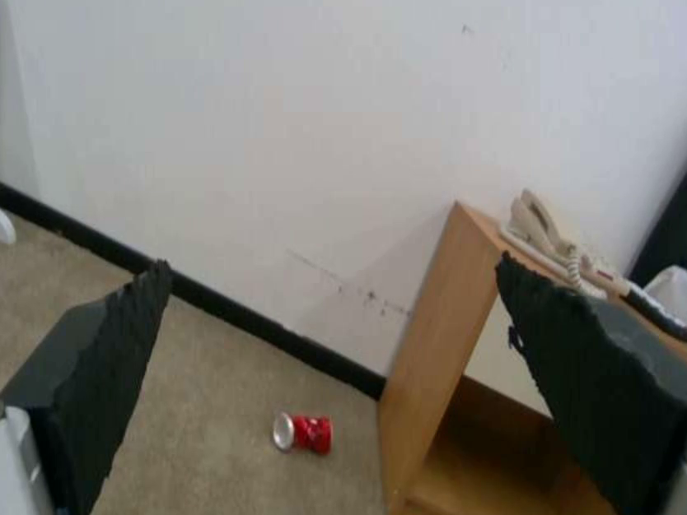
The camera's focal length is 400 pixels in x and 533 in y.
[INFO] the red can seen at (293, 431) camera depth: 79.7 centimeters
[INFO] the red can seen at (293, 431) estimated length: 12.1 centimeters
